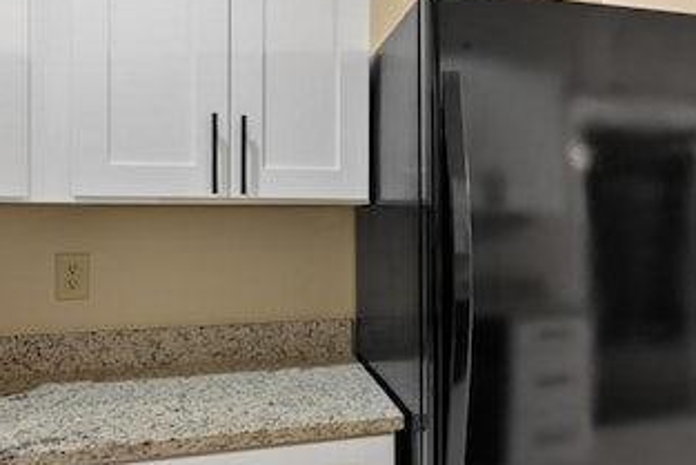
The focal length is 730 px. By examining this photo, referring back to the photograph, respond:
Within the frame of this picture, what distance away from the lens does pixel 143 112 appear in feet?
5.72

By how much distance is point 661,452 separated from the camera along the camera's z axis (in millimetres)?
1470

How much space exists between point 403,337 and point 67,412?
73 centimetres

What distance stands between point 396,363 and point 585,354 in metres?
0.44

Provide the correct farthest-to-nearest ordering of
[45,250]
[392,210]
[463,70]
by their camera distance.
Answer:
[45,250], [392,210], [463,70]

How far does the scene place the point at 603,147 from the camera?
141 cm

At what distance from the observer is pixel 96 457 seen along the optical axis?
1424 mm

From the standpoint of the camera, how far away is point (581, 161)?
1.40 meters

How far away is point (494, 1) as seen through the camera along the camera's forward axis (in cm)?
136

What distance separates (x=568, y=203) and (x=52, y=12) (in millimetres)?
1229

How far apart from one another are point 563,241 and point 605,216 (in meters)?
0.11

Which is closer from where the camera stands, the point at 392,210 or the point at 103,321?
the point at 392,210

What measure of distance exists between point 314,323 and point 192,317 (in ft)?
1.13

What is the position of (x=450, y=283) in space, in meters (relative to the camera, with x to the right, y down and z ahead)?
(0.20, 0.10, 1.37)

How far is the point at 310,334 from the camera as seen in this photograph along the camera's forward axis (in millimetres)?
2157

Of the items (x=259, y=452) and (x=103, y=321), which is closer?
(x=259, y=452)

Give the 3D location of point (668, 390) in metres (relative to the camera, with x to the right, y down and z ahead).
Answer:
(0.67, 0.33, 1.47)

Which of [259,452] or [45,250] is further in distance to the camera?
[45,250]

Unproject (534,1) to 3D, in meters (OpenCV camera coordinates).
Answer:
(0.37, -0.45, 1.37)

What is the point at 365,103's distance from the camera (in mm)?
1856

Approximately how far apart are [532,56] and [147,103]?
90 cm

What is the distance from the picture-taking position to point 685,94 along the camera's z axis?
1453 mm

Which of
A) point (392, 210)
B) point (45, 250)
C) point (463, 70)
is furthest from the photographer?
point (45, 250)
